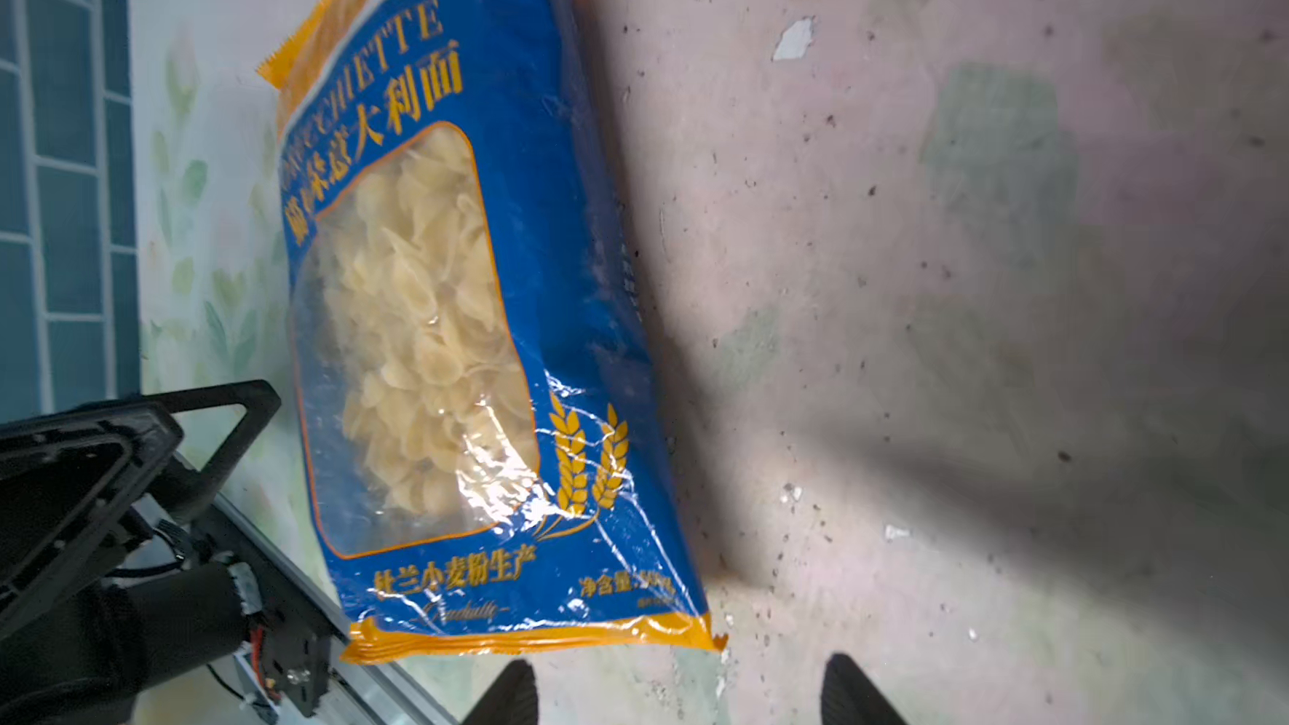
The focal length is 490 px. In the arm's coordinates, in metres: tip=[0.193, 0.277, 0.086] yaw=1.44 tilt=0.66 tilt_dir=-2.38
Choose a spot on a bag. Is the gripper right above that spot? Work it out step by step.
Bag: pixel (444, 324)
Going straight down, the gripper lands at: (787, 548)
Offset right in the image: about -0.104 m
Offset up in the image: about 0.069 m
Image right, in the arm's axes = (cos(yaw), sin(yaw)) = (cos(1.44), sin(1.44)) = (0.130, 0.991)
Image up, in the arm's axes = (-sin(yaw), cos(yaw)) = (-0.991, 0.130)
Move = offset right * image right + offset up * image up = -0.104 * (0.130, 0.991) + 0.069 * (-0.991, 0.130) = (-0.082, -0.094) m
New position = tip + move = (0.193, 0.277) + (-0.082, -0.094) = (0.111, 0.183) m
Length of the move = sqrt((-0.082)^2 + (-0.094)^2) = 0.125 m
Lined up (within 0.02 m)? 0.125 >= 0.02, so no
